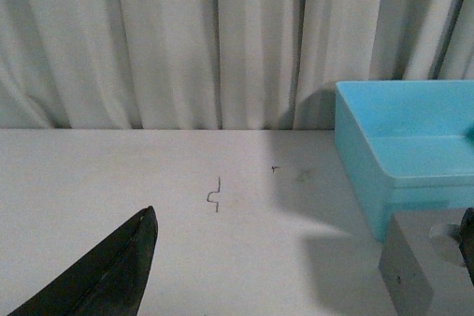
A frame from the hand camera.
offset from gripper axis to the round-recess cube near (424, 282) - right by 4.6in and down by 7.1in
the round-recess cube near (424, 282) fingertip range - 9.7in
